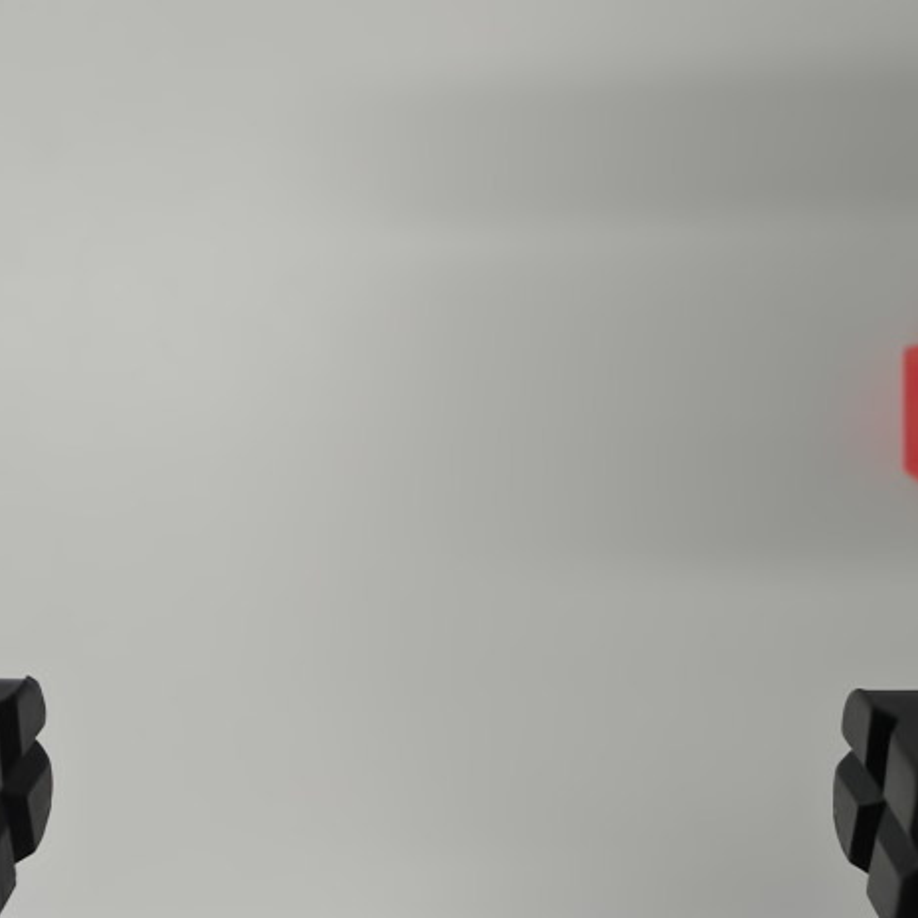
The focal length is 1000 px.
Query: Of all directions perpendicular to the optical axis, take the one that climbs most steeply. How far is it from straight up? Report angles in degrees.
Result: Approx. 74°.
